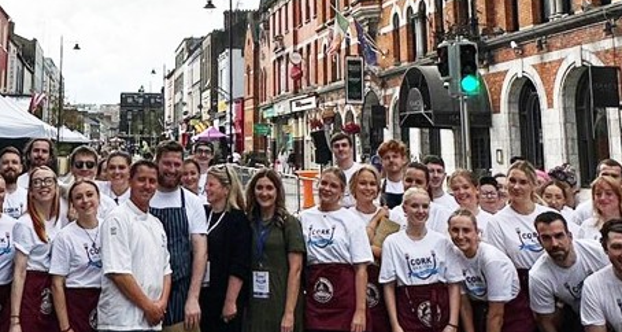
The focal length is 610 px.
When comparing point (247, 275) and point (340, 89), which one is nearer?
point (247, 275)

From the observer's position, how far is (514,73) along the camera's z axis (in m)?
21.6

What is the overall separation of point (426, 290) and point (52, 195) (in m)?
3.07

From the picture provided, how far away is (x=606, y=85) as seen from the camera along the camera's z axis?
1254 centimetres

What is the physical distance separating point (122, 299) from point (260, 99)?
45.0 metres

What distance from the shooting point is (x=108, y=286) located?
419 centimetres

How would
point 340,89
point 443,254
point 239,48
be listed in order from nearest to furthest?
1. point 443,254
2. point 340,89
3. point 239,48

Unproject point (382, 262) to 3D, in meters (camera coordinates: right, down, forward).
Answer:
(0.50, 0.72, 4.80)

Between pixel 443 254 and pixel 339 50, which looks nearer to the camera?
pixel 443 254

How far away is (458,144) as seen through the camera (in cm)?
2436

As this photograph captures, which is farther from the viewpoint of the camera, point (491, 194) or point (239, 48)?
point (239, 48)

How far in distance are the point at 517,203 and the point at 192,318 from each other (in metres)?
3.01

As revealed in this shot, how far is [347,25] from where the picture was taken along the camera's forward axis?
24.5 m

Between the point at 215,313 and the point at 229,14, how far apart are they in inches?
1532

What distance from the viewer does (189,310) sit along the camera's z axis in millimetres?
4559

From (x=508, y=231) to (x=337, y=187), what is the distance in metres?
1.58

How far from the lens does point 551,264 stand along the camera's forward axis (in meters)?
4.82

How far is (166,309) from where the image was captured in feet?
14.6

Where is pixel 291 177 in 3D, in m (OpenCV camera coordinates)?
(-1.35, 0.62, 34.92)

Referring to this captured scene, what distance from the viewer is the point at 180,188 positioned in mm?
5039

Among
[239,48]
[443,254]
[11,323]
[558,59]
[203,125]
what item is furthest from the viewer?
[239,48]

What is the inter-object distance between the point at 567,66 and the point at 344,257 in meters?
16.6

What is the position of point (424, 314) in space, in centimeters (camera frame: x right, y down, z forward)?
(78, 108, 470)
